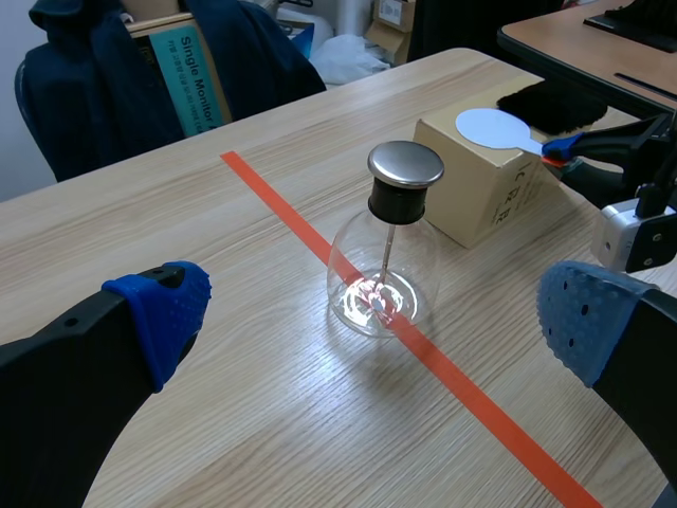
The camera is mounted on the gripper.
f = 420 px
Give the depth of the spot at pixel (97, 160) relative to the camera.
=> 577 mm
Tell me the distance from the camera to the spot at pixel (329, 184).
=> 488 mm
In this image, which is closer: the spot at pixel (403, 346) or the spot at pixel (115, 115)?
=> the spot at pixel (403, 346)
camera to the spot at pixel (29, 275) longer than camera to the spot at pixel (123, 56)?
=> no
Between the spot at pixel (403, 346) and the spot at pixel (519, 162), what's the distance?
=> 195 mm
Estimate the camera's range to the spot at pixel (519, 162).
=> 372 mm
How much is the distance from the spot at pixel (97, 160) to the spot at pixel (29, 275)?
=> 245 mm
Next, the distance between the spot at pixel (115, 115) and the spot at pixel (329, 184).
=> 308 mm
